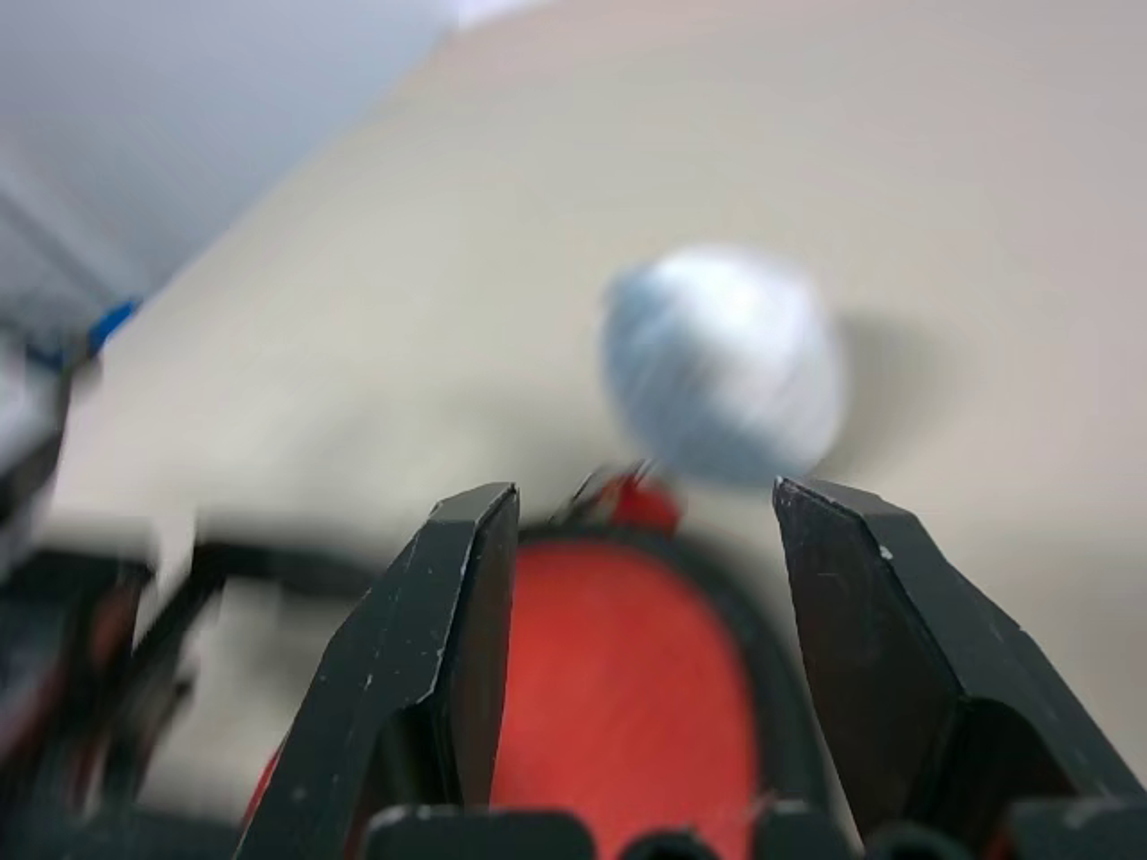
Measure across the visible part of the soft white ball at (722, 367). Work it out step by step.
Real span ≈ 6.5 cm
Edges: (616, 403), (834, 331)
Apparent span = √((834 - 616)² + (403 - 331)²) = 230 px
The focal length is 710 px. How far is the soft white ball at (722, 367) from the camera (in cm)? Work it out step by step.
Depth = focal length · real span / apparent span = 710 · 6.5 / 230 = 20.1 cm
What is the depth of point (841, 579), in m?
0.08
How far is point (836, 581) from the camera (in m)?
0.08
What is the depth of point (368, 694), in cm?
6.1
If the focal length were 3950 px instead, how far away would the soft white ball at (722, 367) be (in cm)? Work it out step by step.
Depth = focal length · real span / apparent span = 3950 · 6.5 / 230 = 111.6 cm
